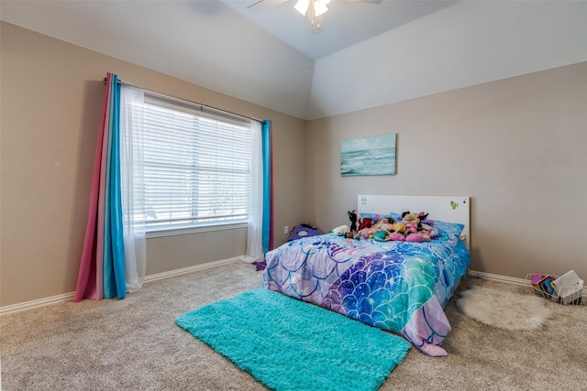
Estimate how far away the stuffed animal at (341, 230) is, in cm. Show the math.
Edges: (332, 233), (349, 227)
True size ≈ 20.3 cm
Apparent size = √((349 - 332)² + (233 - 227)²) = 18 px
Focal length ≈ 260 px
Depth = focal length × true size / apparent size = 260 × 20.3 / 18 = 293.2 cm
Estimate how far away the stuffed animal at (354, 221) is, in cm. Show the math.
Edges: (353, 210), (356, 232)
True size ≈ 29.1 cm
Apparent size = √((356 - 353)² + (232 - 210)²) = 22 px
Depth = focal length × true size / apparent size = 260 × 29.1 / 22 = 343.9 cm
